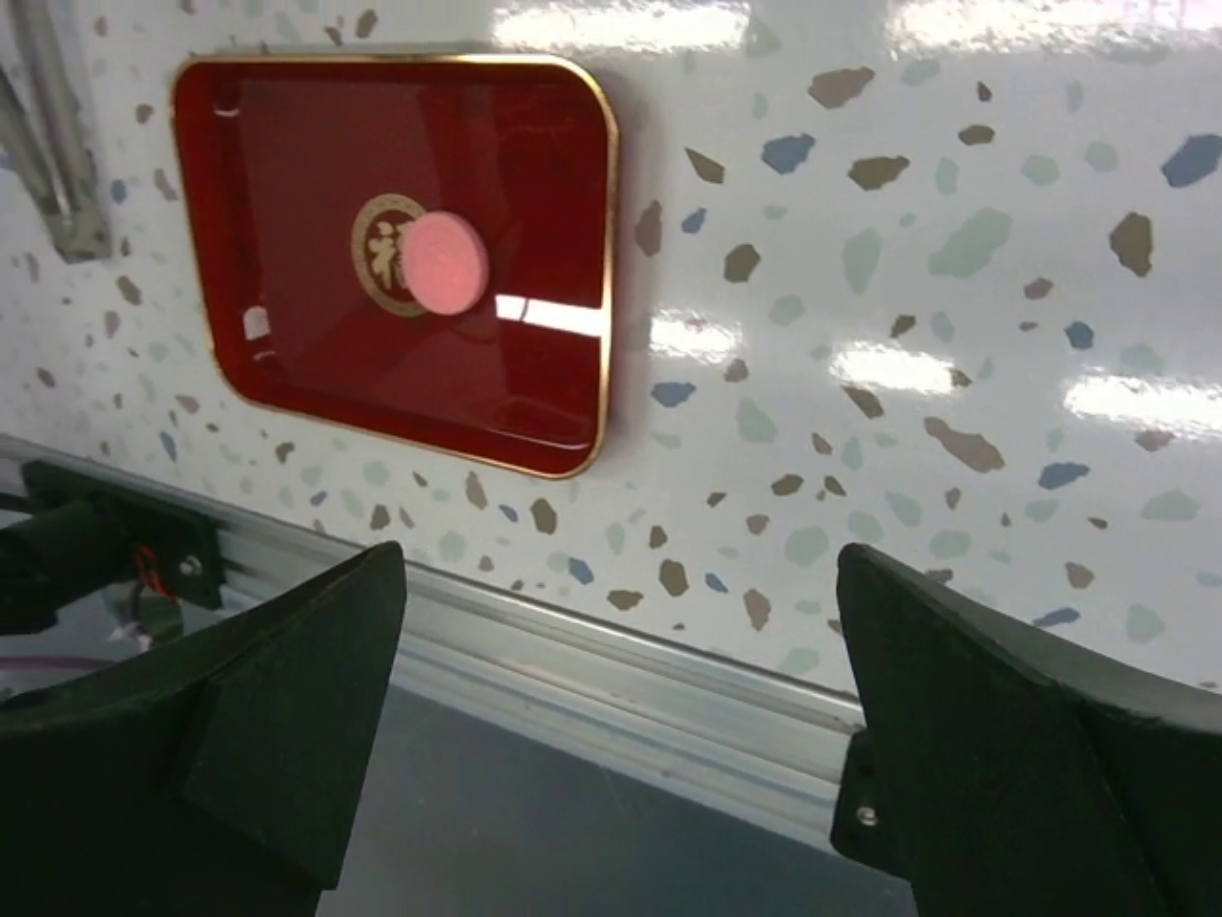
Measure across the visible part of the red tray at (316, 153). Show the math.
Actual size: about 16.8 cm
Opposite edges: (396, 58), (396, 436)
Size in the image = 436 - 58 = 378 px
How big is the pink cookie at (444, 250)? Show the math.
Actual size: about 4.4 cm
Opposite edges: (444, 213), (444, 314)
Size in the image = 314 - 213 = 101 px
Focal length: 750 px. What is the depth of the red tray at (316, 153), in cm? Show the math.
Distance from the camera = focal length * actual size / size in the image = 750 * 16.8 / 378 = 33.3 cm
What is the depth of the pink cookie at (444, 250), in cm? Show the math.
Distance from the camera = focal length * actual size / size in the image = 750 * 4.4 / 101 = 32.7 cm
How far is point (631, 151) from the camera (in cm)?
28.8
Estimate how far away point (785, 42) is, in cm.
25.2
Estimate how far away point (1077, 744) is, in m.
0.070
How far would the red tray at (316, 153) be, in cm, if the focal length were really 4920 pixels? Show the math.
Distance from the camera = focal length * actual size / size in the image = 4920 * 16.8 / 378 = 218.7 cm
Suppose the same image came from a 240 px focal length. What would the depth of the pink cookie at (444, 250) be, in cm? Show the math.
Distance from the camera = focal length * actual size / size in the image = 240 * 4.4 / 101 = 10.5 cm
